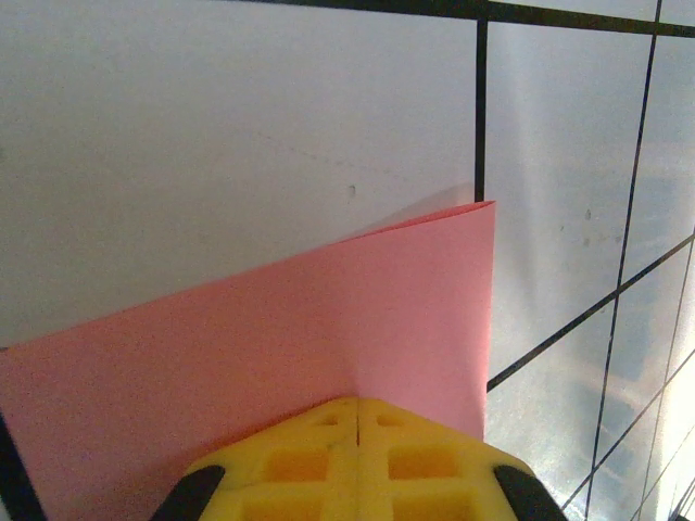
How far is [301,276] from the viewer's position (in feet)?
0.255

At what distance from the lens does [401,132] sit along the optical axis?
85 mm

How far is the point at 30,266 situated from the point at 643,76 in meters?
0.187

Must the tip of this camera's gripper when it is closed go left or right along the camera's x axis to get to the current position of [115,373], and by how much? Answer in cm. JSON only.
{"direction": "left", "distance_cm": 3.4}

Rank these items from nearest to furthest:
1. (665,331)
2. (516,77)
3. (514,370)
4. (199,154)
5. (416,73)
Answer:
(199,154) < (416,73) < (516,77) < (514,370) < (665,331)

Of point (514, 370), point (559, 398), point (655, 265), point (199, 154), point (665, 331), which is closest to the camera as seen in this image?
point (199, 154)

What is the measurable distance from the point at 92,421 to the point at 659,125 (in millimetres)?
211

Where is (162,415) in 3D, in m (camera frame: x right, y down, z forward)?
(-0.029, 0.024, 0.067)

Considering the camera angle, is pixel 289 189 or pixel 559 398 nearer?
pixel 289 189

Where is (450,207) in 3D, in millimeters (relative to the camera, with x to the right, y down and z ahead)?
(24, -13, 100)

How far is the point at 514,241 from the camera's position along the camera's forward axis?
12.1 centimetres

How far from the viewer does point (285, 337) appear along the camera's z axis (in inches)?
3.08

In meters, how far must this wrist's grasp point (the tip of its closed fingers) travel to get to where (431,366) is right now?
0.026

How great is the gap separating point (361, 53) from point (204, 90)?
0.030 m

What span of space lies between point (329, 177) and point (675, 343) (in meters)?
0.292

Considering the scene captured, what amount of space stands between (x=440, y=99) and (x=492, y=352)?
74mm

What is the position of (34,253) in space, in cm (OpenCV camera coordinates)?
(-3.8, -0.1, 5.2)

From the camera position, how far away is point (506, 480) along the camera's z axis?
61 mm

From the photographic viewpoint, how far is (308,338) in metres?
0.082

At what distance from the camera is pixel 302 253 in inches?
3.02

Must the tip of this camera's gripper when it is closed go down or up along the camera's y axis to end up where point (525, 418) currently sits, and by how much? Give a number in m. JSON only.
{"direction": "down", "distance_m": 0.021}

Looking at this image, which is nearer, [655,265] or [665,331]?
[655,265]

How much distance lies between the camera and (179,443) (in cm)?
7.0

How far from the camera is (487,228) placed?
0.357ft

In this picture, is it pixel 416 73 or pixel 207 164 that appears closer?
pixel 207 164

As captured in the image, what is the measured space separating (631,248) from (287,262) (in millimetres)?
169

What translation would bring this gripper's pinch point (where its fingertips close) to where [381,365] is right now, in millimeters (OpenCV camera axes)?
(7, -11, 2)
